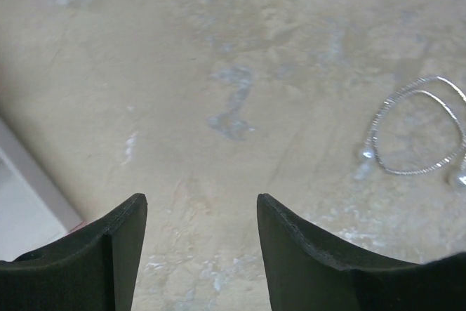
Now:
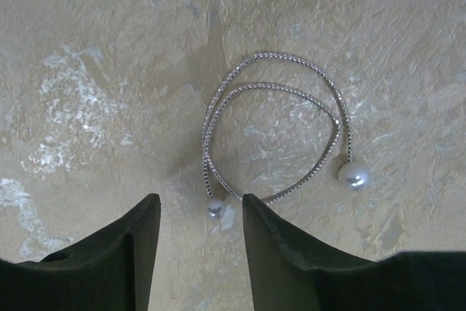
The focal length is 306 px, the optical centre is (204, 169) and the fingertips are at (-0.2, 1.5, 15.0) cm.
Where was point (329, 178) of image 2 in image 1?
[440, 178]
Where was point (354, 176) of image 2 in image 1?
[462, 178]
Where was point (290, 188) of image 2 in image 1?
[412, 171]
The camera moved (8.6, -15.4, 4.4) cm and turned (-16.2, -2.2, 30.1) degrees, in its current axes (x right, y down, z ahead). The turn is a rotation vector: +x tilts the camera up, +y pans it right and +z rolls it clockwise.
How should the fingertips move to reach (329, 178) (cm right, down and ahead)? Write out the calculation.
Match in image 1: (440, 178)
Lens distortion: small
Corrected for the turn = (440, 178) rotated by (16.2, 2.2, -30.1) degrees = (428, -49)
Disparity in y = -49 - 178 = -227 px
Pixels from centre = -49 - 169 = -218 px
Depth = (focal length × move down - pixels from centre × move ahead) / disparity = (306 × (-15.4) - (-218) × 4.4) / (-227) = (-4712.4 - (-959.2)) / (-227) = -3753.2 / (-227) = 16.5 cm
Right of the camera = (x - centre x) × depth / focal length = (329 - 204) × 16.5 / 306 = 6.7 cm
Down from the camera = (y - centre y) × depth / focal length = (178 - 169) × 16.5 / 306 = 0.5 cm
From the fingertips = (right, down, depth) - fingertips = (6.7, 0.5, 16.5) - (-0.2, 1.5, 15.0) = (6.9, -1.0, 1.5) cm
Would the fingertips close on that exact spot? no
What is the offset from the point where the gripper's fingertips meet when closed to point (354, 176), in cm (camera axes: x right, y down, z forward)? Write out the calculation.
Match in image 1: (462, 178)
Lens distortion: small
Corrected for the turn = (462, 178) rotated by (16.2, 2.2, -30.1) degrees = (451, -63)
Disparity in y = -63 - 176 = -239 px
Pixels from centre = -63 - 169 = -232 px
Depth = (focal length × move down - pixels from centre × move ahead) / disparity = (306 × (-15.4) - (-232) × 4.4) / (-239) = (-4712.4 - (-1020.8)) / (-239) = -3691.6 / (-239) = 15.4 cm
Right of the camera = (x - centre x) × depth / focal length = (354 - 204) × 15.4 / 306 = 7.5 cm
Down from the camera = (y - centre y) × depth / focal length = (176 - 169) × 15.4 / 306 = 0.4 cm
From the fingertips = (right, down, depth) - fingertips = (7.5, 0.4, 15.4) - (-0.2, 1.5, 15.0) = (7.7, -1.1, 0.4) cm
Would the fingertips close on that exact spot? no
